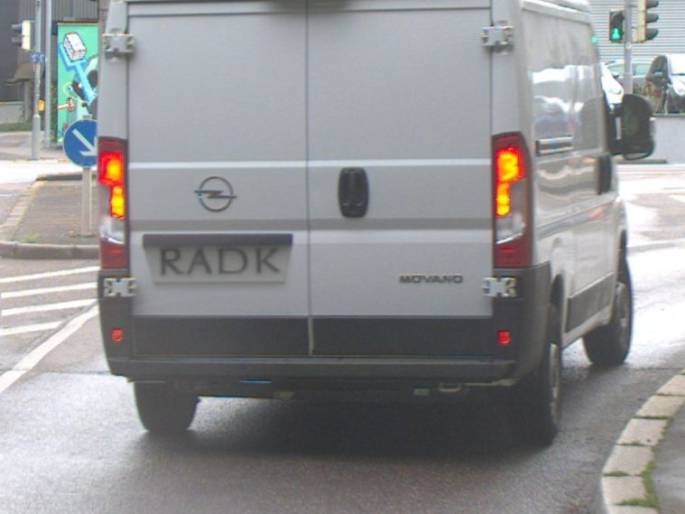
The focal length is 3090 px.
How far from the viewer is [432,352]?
44.6ft

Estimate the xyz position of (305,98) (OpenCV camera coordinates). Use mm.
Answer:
(-163, -690, 13650)

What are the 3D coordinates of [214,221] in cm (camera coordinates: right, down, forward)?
(-57, -15, 1375)

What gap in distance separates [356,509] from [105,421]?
161cm

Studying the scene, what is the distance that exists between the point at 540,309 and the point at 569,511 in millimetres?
1104

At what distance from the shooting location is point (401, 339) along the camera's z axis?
13.6 metres

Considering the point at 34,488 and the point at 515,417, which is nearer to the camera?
the point at 34,488

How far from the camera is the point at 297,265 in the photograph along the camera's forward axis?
13711mm

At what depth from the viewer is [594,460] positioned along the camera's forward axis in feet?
46.6

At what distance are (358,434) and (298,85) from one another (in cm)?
155

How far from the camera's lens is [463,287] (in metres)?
13.6

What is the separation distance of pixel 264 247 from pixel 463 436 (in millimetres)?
1223

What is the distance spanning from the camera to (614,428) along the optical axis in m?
15.5

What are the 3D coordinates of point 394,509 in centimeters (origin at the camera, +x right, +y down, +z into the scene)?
(22, 105, 1307)

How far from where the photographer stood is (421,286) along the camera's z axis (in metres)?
13.6

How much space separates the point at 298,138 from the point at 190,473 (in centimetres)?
155

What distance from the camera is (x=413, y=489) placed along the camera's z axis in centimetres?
1347

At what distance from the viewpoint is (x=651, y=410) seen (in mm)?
16415

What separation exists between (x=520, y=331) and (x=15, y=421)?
10.8ft
